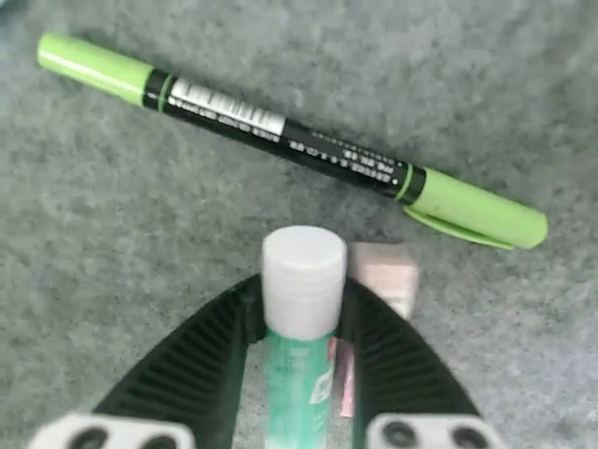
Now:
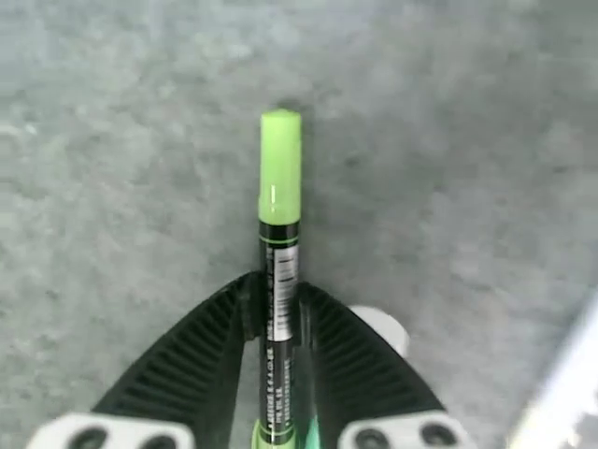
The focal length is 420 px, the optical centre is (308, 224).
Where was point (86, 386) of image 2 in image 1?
[97, 265]
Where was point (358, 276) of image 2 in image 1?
[415, 227]
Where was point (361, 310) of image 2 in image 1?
[405, 260]
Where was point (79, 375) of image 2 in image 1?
[96, 251]
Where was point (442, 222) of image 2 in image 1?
[507, 199]
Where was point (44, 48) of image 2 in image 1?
out of view
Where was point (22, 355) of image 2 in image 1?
[41, 211]
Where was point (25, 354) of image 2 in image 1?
[45, 210]
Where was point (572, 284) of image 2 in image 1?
[579, 287]
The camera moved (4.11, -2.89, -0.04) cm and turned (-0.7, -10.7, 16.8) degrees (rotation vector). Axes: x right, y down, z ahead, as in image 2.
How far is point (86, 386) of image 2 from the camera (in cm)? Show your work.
Same point in image 1: (97, 265)
Lens distortion: small
With the camera's turn undone = (97, 265) rotated by (0.7, 10.7, -16.8) degrees = (205, 301)
Parallax in x = 205 - 86 = 119 px
Pixels from centre = 205 - 308 = -103 px
Depth = (focal length * move right - pixels from centre * move ahead) / parallax = (420 * 4.11 - (-103) * (-0.04)) / 119 = (1726.2 - 4.12) / 119 = 1722.08 / 119 = 14.5 cm
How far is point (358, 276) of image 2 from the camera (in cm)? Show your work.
Same point in image 1: (415, 227)
Lens distortion: small
With the camera's turn undone = (415, 227) rotated by (0.7, 10.7, -16.8) degrees = (498, 177)
Parallax in x = 498 - 358 = 140 px
Pixels from centre = 498 - 308 = 190 px
Depth = (focal length * move right - pixels from centre * move ahead) / parallax = (420 * 4.11 - 190 * (-0.04)) / 140 = (1726.2 - (-7.6)) / 140 = 1733.8 / 140 = 12.4 cm
